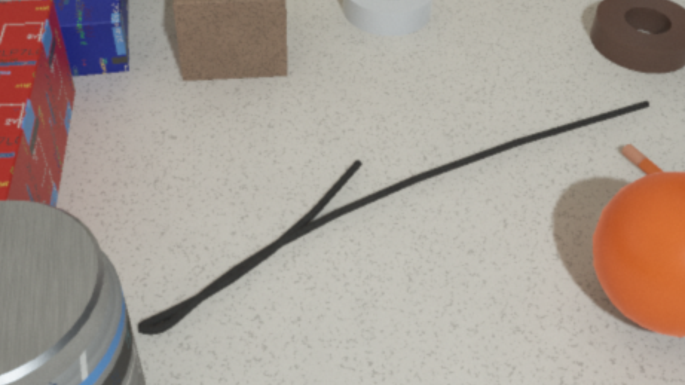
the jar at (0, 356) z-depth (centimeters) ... 26.8
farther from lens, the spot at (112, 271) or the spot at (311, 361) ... spot at (311, 361)
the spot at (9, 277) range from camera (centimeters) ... 28.9
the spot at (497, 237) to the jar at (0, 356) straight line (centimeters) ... 25.5
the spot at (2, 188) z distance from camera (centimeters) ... 35.6
